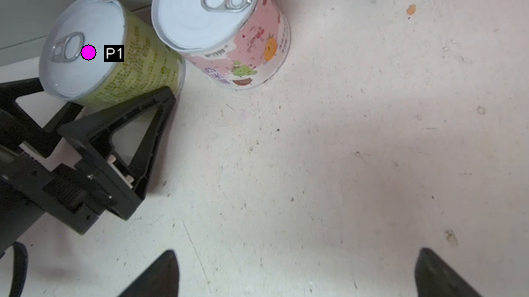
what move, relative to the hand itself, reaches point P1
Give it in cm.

13.5 centimetres to the left / 3.7 centimetres up / 12.0 centimetres forward.

